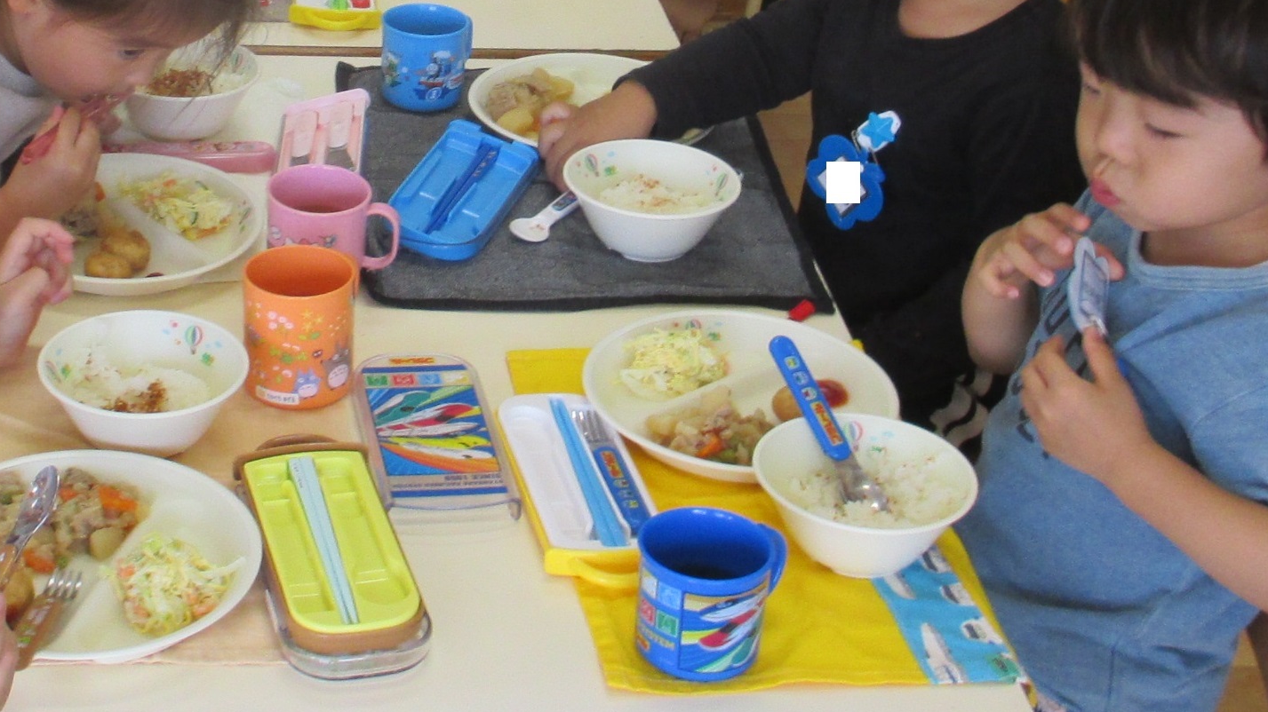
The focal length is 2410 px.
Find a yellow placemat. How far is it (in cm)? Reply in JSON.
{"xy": [793, 612], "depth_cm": 129.8}
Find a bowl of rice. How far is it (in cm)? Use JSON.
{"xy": [861, 528], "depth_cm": 128.9}
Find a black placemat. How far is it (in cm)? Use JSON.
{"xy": [573, 249], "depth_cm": 162.3}
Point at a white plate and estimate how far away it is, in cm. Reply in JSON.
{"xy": [97, 605], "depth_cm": 126.6}
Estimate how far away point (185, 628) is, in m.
1.237
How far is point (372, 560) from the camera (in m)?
1.283
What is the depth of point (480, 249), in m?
1.607
